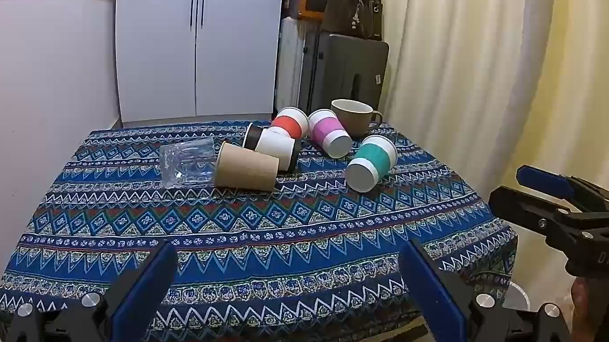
lens-to-pink-banded cup at x=330, y=132 distance: 51.3 cm
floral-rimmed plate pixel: not in view
pixel of the black-and-white cup: x=274, y=146
grey suitcase pixel: x=347, y=74
